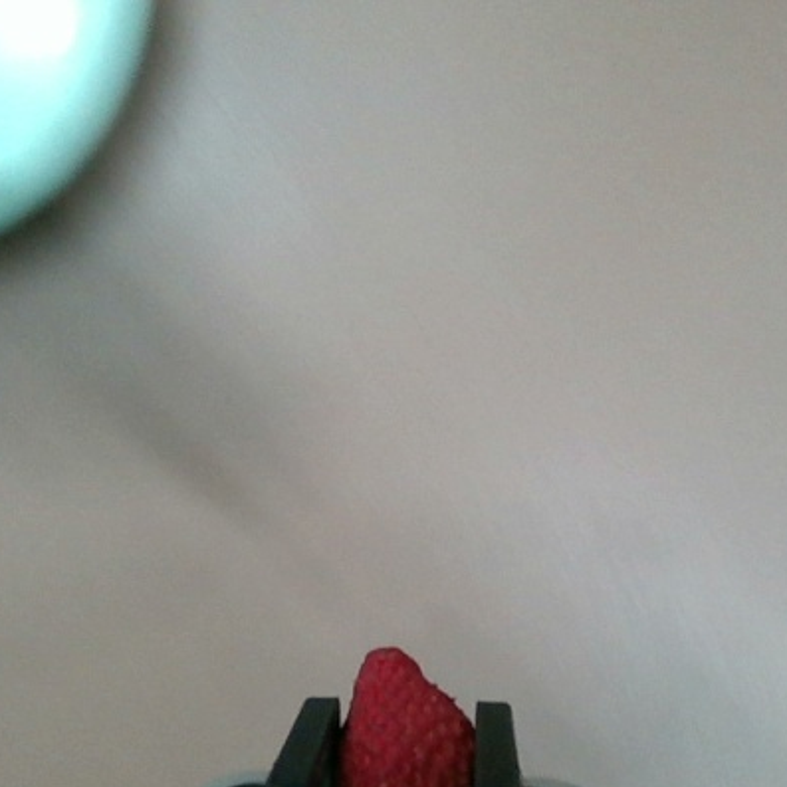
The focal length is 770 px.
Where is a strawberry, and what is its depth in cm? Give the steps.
Location: (405, 734)
Opposite edges: (344, 741), (472, 748)
Size in pixels = √((472 - 344)² + (748 - 741)²) = 128 px
True size ≈ 2.5 cm
Depth = focal length · true size / size in pixels = 770 · 2.5 / 128 = 15.0 cm
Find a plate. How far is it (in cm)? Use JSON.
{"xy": [22, 80], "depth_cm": 23.9}
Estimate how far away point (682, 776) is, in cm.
31.4
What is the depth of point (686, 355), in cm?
28.7
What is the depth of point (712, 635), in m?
0.305
